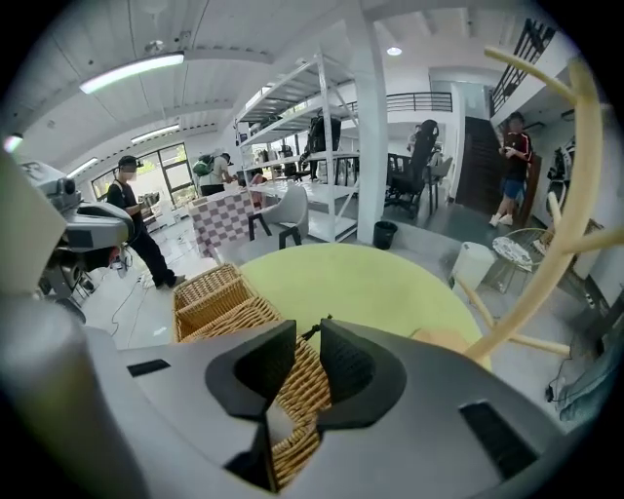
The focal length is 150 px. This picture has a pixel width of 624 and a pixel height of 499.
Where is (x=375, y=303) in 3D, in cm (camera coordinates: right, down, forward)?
(13.6, 11.8, 27.7)

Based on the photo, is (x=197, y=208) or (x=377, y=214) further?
(x=377, y=214)

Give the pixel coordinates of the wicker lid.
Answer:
(292,390)

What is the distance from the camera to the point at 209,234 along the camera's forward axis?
1.31 m

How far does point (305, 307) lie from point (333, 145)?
1322mm

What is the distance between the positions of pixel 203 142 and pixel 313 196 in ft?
16.56

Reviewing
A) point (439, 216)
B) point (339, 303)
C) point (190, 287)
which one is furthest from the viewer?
point (439, 216)

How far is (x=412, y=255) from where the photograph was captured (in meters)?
1.46

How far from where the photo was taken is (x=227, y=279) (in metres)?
0.26

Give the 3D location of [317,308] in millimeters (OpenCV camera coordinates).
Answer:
(16, 129, 292)

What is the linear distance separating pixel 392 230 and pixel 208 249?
1926mm

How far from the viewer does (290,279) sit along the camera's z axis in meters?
0.37

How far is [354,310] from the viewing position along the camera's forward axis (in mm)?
275

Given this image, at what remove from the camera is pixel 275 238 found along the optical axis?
1.18m

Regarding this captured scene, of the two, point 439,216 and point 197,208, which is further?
point 439,216

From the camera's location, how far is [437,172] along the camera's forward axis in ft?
4.60

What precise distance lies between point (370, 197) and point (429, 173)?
3.056 feet

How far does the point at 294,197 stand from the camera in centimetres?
101.8
